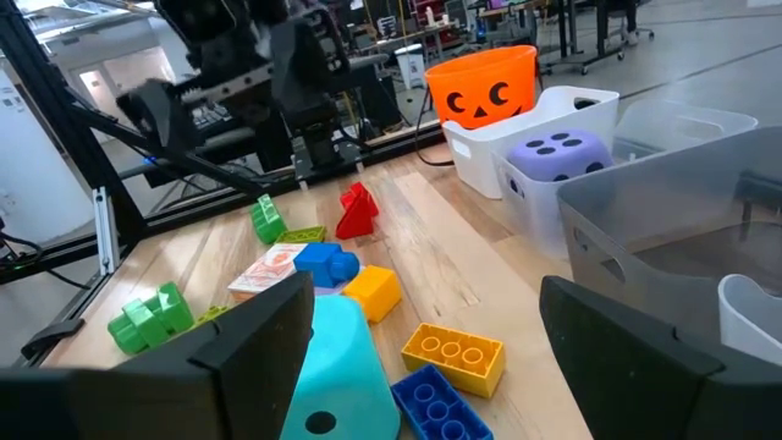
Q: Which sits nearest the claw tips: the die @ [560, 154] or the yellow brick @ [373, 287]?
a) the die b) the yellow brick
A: b) the yellow brick
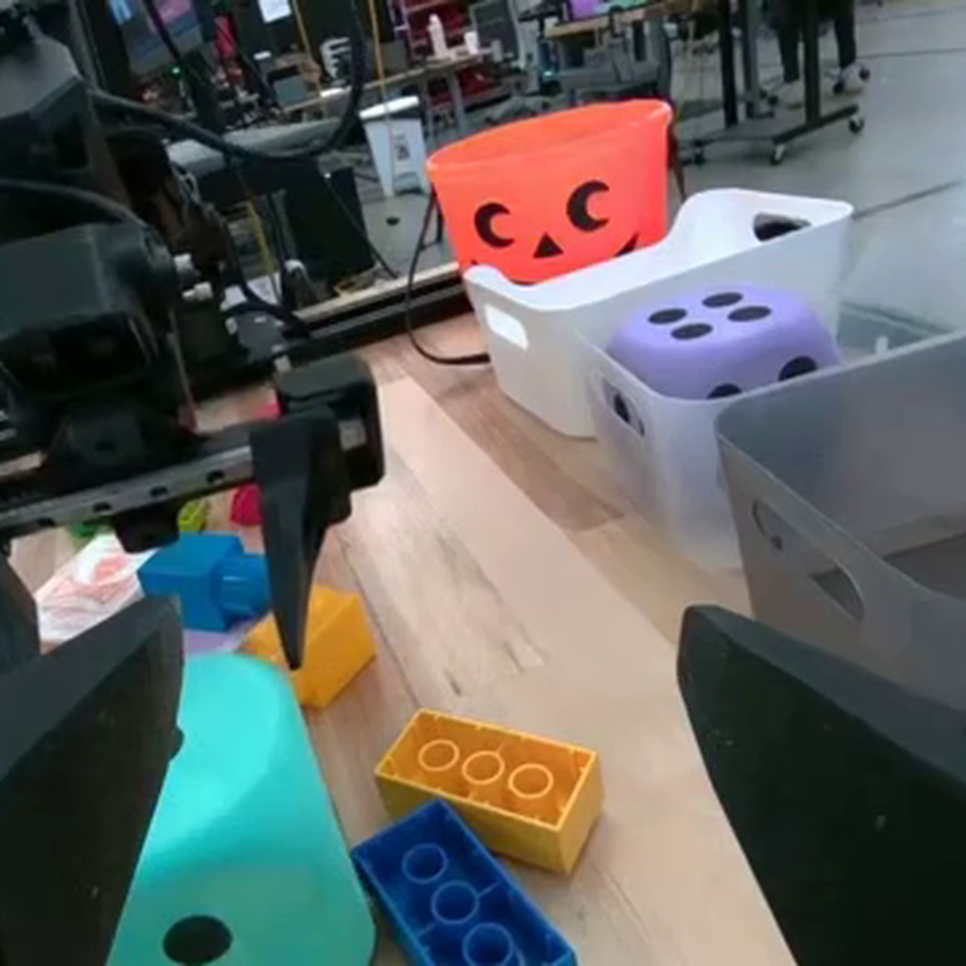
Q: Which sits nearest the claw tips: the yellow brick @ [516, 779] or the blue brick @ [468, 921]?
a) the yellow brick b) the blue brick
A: b) the blue brick
